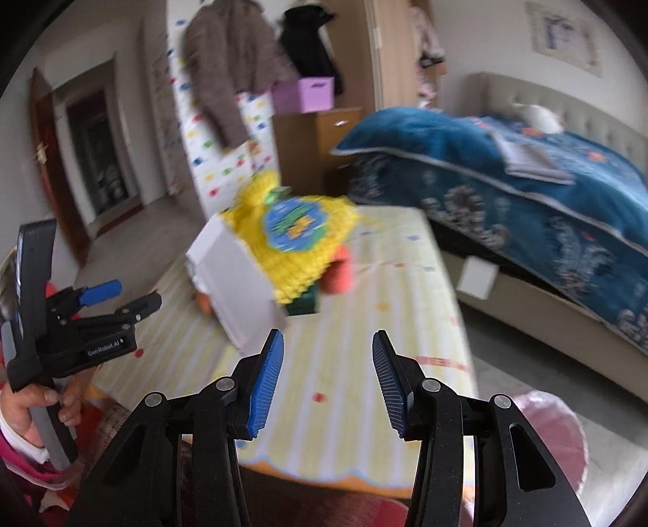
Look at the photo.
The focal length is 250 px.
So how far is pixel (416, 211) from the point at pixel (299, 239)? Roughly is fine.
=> Roughly 36 centimeters
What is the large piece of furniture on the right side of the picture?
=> It is a bed with a padded headboard.
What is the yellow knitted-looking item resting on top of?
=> The things on the striped table
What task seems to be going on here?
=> Handling items on a table with grippers
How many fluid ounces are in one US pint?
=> There are 16 fluid ounces in one US pint.
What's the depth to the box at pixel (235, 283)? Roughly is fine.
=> Roughly 25 centimeters
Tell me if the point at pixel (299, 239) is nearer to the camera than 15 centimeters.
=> No
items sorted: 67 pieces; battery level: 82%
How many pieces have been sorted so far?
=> So far, 67 pieces have been sorted.
